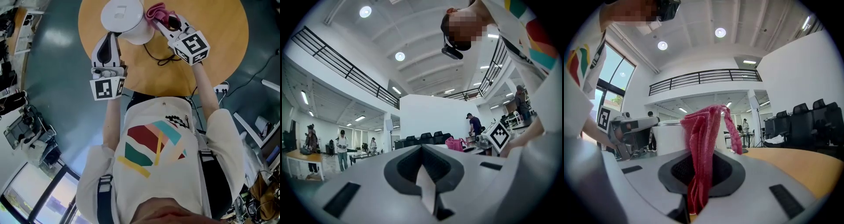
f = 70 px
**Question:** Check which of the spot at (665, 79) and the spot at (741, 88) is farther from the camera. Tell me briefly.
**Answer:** The spot at (665, 79), by depth.

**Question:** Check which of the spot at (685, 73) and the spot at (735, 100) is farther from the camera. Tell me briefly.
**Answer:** The spot at (735, 100), by depth.

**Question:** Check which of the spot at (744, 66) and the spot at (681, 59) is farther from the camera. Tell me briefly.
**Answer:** The spot at (744, 66), by depth.

